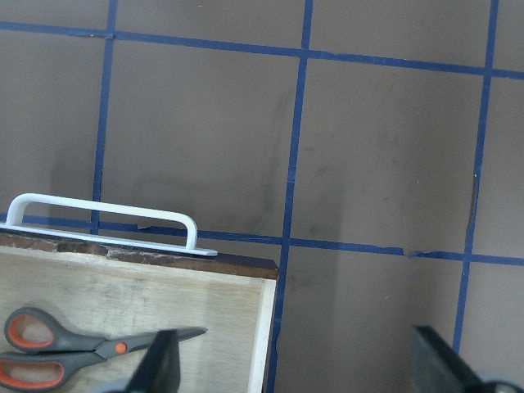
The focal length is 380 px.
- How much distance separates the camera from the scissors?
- Around 13.9 inches.
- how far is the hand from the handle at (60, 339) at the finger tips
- My estimate: 11.6 inches.
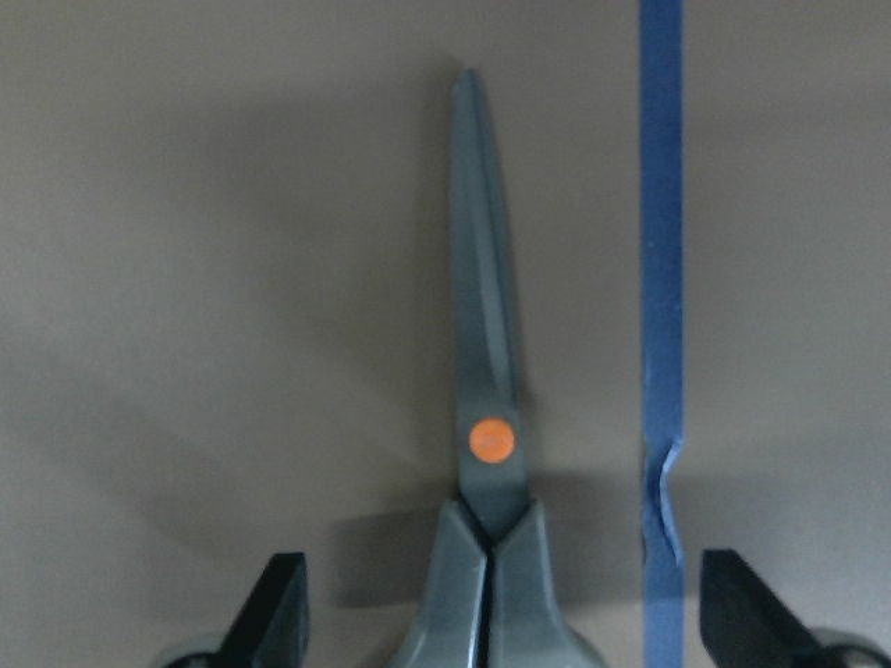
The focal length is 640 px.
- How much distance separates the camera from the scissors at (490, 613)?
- Around 5.8 inches.
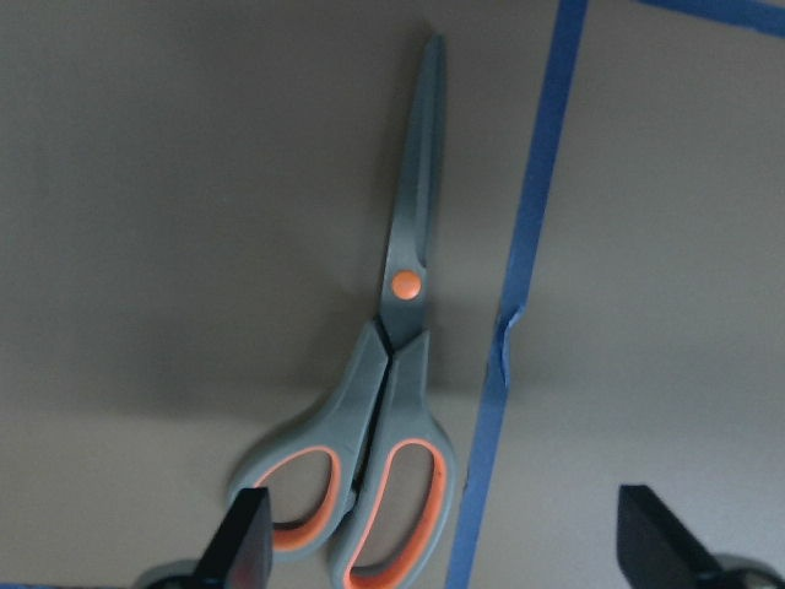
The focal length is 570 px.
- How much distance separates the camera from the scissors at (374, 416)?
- Around 8.1 inches.
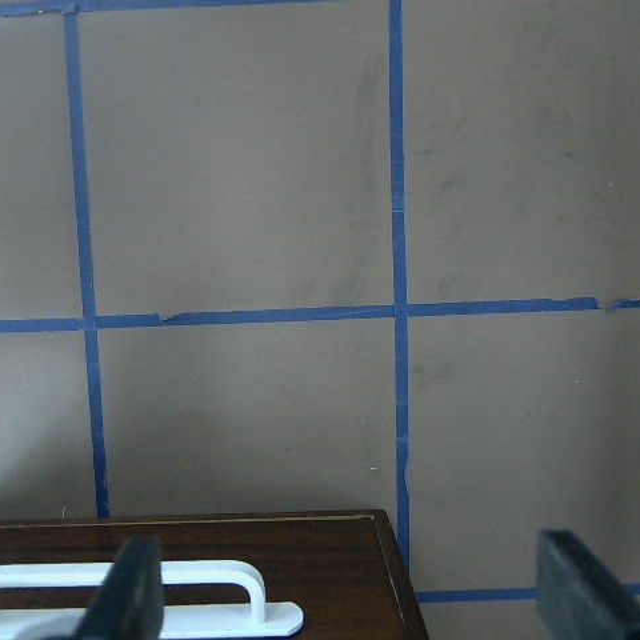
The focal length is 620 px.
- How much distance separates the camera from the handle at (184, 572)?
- Around 13.1 inches.
